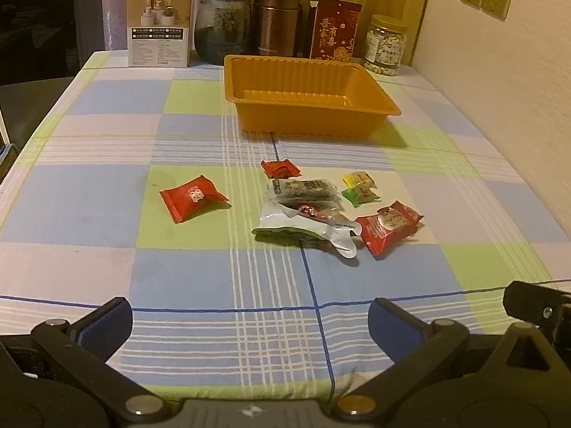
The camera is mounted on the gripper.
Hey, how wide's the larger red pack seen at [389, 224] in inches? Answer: Something like 1.7 inches.
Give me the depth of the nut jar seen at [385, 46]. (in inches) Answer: About 29.9 inches.
